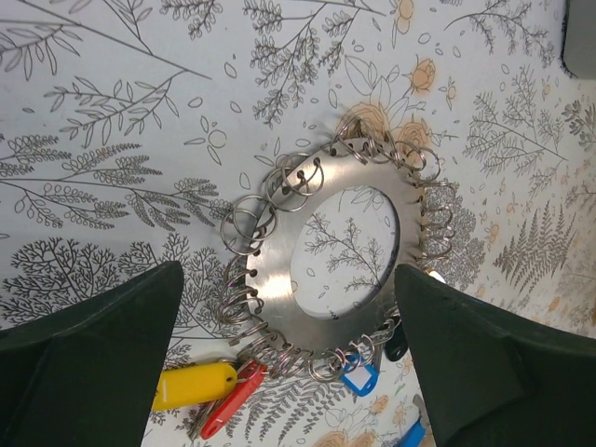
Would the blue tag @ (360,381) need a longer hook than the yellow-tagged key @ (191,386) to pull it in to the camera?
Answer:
yes
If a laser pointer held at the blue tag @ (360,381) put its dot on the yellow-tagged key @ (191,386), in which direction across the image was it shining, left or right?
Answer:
left
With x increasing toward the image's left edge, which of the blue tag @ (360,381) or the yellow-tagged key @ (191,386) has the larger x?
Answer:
the yellow-tagged key
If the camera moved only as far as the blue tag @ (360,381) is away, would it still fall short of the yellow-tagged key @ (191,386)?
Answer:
no
